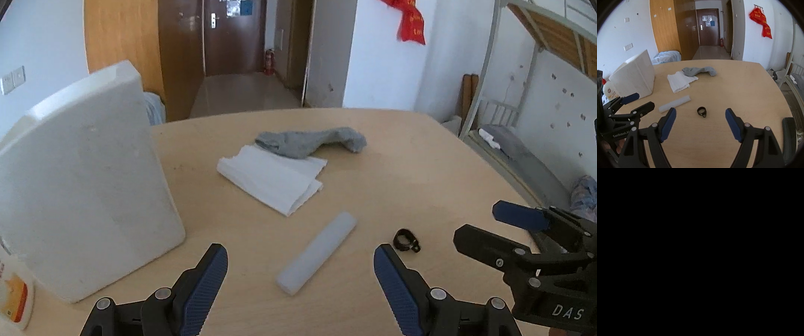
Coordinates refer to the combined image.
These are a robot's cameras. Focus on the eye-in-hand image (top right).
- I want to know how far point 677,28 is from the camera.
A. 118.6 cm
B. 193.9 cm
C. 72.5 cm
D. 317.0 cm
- A
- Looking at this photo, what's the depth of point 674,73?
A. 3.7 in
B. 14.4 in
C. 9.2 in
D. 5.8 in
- B
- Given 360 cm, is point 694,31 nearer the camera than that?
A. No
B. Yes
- B
